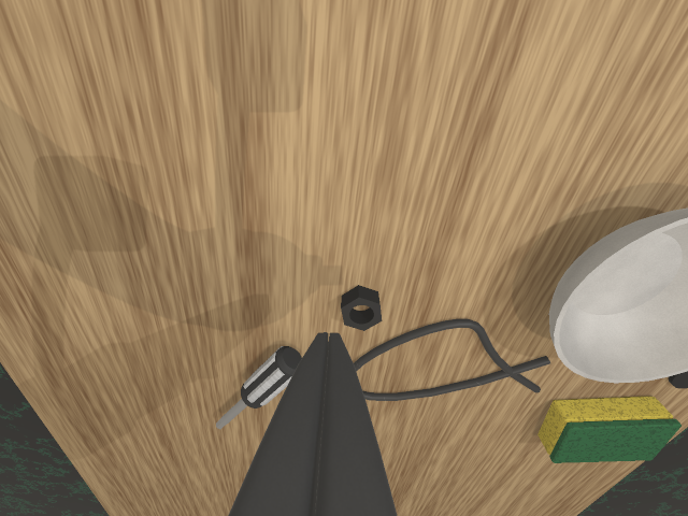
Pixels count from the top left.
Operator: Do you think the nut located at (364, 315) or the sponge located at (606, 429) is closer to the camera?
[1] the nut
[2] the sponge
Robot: [1]
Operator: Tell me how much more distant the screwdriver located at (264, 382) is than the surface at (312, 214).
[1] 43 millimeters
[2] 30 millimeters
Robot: [1]
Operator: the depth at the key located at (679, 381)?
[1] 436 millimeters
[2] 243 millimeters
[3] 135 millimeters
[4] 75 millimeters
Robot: [2]
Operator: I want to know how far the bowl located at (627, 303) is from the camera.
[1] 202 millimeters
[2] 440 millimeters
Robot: [1]
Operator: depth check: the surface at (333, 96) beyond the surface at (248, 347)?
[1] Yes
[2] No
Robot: [2]
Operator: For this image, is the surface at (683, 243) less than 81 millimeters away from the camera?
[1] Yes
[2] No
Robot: [2]
